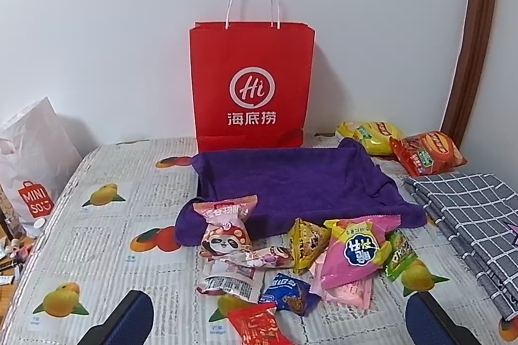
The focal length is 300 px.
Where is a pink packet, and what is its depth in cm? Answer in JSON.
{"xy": [360, 248], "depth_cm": 34.2}
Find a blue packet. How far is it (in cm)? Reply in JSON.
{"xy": [292, 294], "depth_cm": 34.7}
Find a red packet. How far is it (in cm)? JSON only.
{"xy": [256, 326], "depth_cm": 29.8}
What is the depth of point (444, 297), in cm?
35.8
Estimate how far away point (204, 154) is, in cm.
56.3
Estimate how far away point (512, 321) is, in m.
0.32
